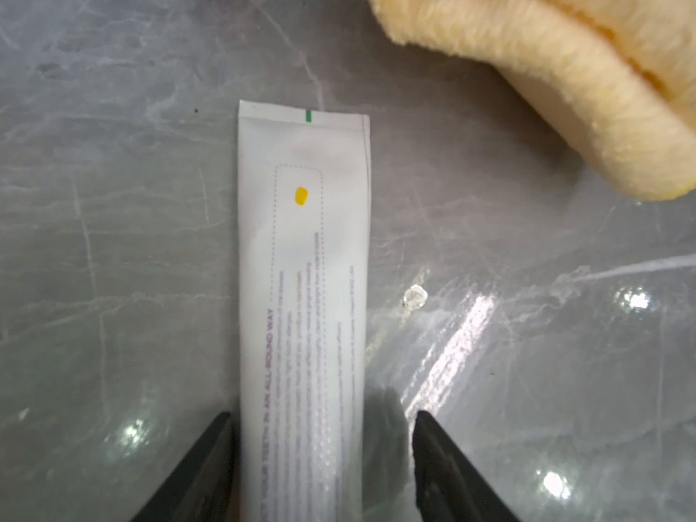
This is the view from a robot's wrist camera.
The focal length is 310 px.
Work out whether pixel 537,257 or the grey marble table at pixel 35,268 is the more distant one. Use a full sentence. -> As for pixel 537,257 and the grey marble table at pixel 35,268, the farther away is pixel 537,257.
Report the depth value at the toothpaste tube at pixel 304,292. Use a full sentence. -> The toothpaste tube at pixel 304,292 sits 0.102 m from the camera.
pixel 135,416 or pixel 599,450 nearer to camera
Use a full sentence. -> Between pixel 135,416 and pixel 599,450, the one that comes first in depth is pixel 135,416.
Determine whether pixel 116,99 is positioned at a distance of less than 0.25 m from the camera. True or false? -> True
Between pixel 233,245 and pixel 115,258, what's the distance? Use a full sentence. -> In the real scene, pixel 233,245 and pixel 115,258 are separated by 0.039 m, point to point.
